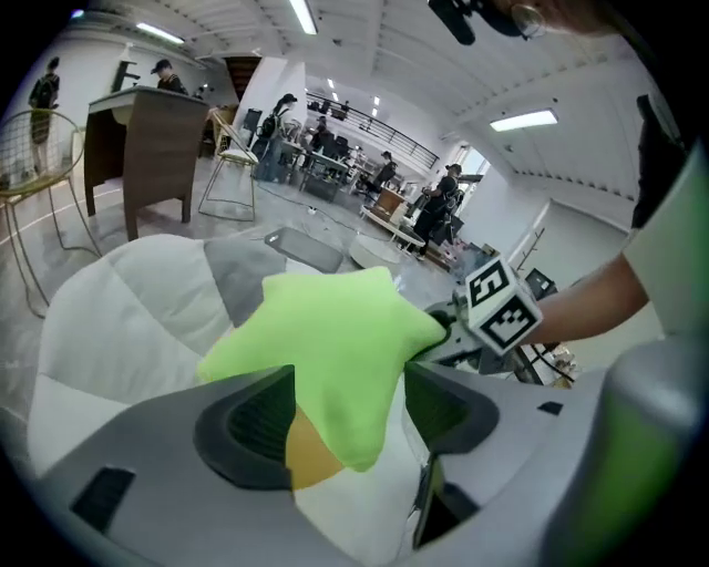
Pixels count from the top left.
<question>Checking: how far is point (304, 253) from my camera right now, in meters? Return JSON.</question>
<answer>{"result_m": 0.808}</answer>
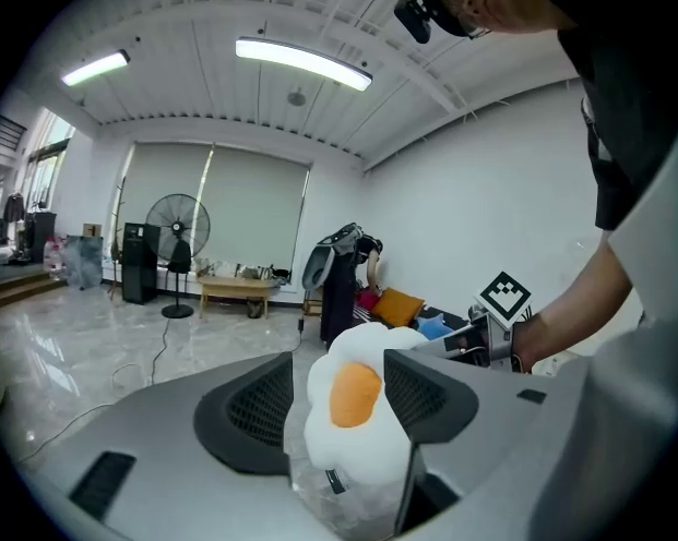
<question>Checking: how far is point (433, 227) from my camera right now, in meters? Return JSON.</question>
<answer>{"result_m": 1.554}</answer>
